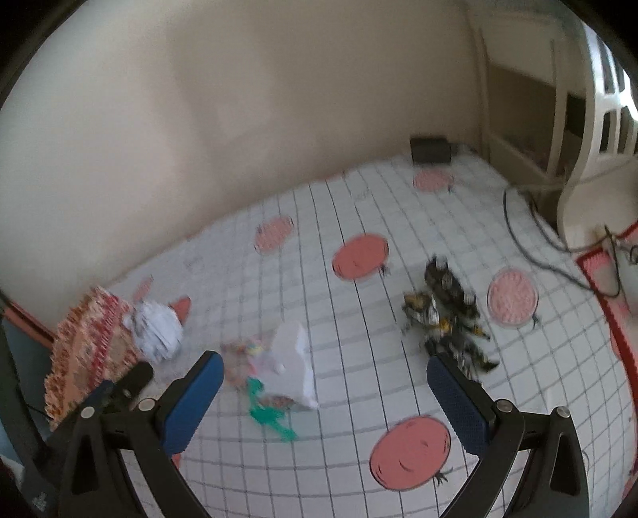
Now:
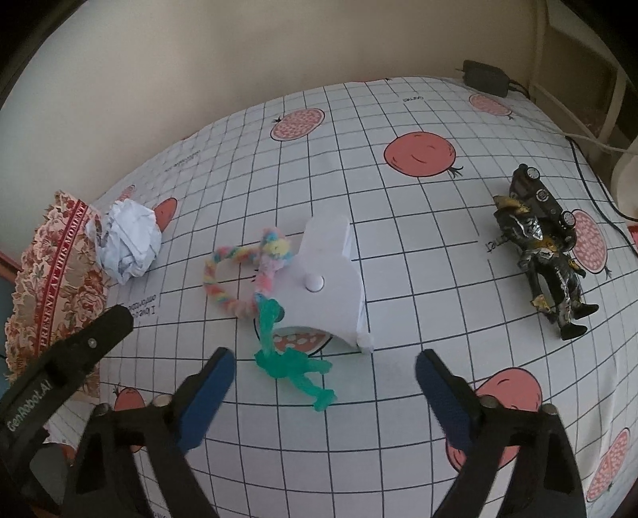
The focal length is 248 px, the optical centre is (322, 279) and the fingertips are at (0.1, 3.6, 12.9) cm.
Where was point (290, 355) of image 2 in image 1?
[268, 410]
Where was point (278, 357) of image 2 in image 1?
[261, 411]
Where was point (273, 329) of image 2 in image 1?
[257, 395]
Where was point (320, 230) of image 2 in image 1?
[284, 333]
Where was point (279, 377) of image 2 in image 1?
[263, 423]
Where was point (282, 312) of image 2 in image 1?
[262, 385]
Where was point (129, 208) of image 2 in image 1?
[158, 311]
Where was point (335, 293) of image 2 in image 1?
[291, 374]
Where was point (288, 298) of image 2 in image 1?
[265, 378]
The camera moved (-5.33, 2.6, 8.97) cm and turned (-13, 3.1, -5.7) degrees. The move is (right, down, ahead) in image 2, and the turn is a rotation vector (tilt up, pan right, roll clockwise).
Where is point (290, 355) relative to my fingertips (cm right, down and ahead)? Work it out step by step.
Match in image 1: (268, 410)
Lens distortion: too large to triangulate
Depth: about 13.2 cm
Right of the camera: about -1.8 cm
Down from the camera: about 4.2 cm
Offset = (right, down, depth) - fingertips = (-1.8, 4.2, 13.2) - (0.1, 3.6, 12.9) = (-1.9, 0.6, 0.3) cm
Would closing now pinch that exact spot? yes
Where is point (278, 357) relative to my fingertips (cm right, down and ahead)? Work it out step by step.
Match in image 1: (261, 411)
Lens distortion: too large to triangulate
Depth: about 13.3 cm
Right of the camera: about -2.5 cm
Down from the camera: about 4.4 cm
Offset = (right, down, depth) - fingertips = (-2.5, 4.4, 13.3) - (0.1, 3.6, 12.9) = (-2.6, 0.8, 0.4) cm
Would closing now pinch that exact spot? maybe
